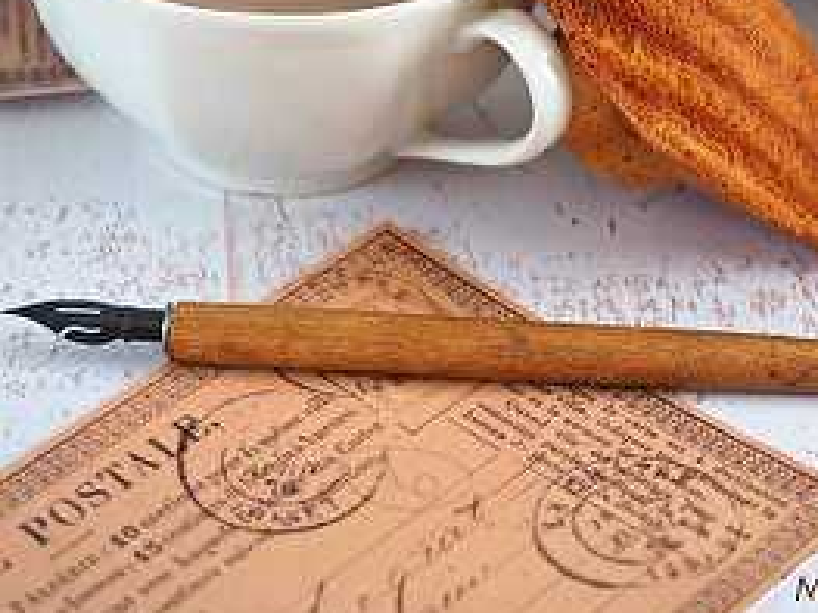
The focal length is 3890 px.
Looking through the camera, the shell-shaped cookie seen at (688, 45) is about 65.6cm away.
Looking through the camera, the cup handle seen at (539, 91) is about 65.2cm away.
Looking through the camera, pixel (247, 434) is about 62.6cm away.
Looking through the camera, pixel (393, 20) is about 64.6cm away.
Looking through the camera, pixel (576, 303) is about 66.1cm away.
Looking through the camera, pixel (695, 54) is about 65.6cm away.
In the real scene, the shell-shaped cookie seen at (688, 45) and pixel (695, 54) are separated by 0.2cm, point to point.
